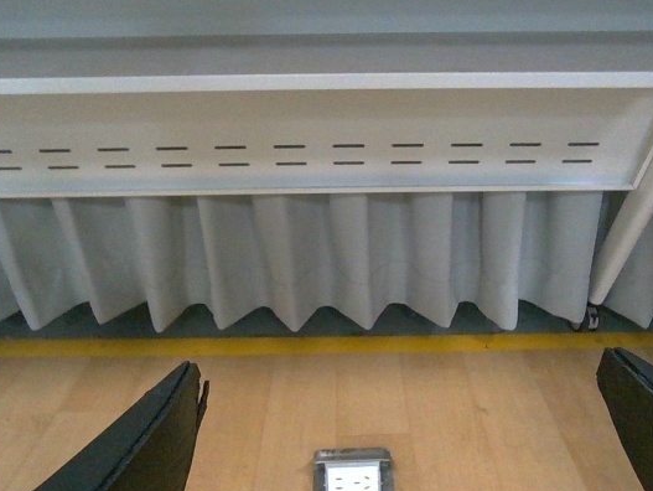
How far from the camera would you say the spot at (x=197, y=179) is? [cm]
Approx. 81.1 cm
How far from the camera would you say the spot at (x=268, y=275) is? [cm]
Approx. 97.6 cm
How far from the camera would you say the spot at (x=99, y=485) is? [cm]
Approx. 6.8 cm
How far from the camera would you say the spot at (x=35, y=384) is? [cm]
Approx. 87.0 cm
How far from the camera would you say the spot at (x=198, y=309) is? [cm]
Approx. 104.5 cm
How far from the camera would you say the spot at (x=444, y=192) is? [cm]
Approx. 82.6 cm
